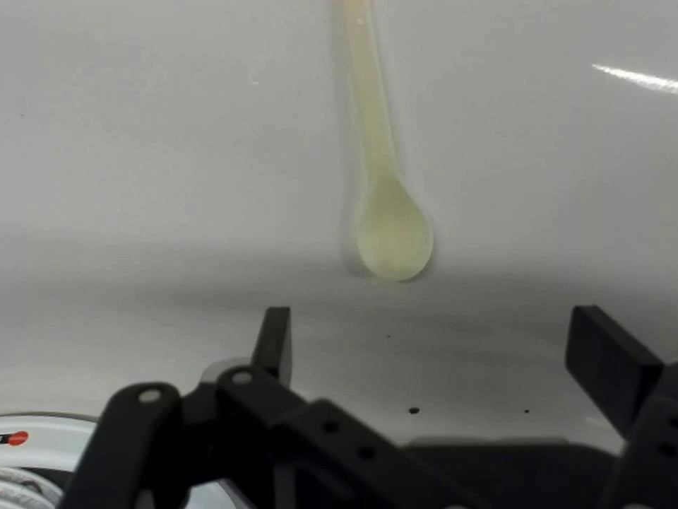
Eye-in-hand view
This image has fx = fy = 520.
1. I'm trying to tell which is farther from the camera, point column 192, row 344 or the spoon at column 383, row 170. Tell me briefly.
Looks like point column 192, row 344.
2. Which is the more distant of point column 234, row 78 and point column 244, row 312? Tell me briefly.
It's point column 244, row 312.
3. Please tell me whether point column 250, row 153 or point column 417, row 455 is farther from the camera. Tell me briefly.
Point column 250, row 153.
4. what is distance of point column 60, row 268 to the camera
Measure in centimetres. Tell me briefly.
Depth: 25.7 centimeters.
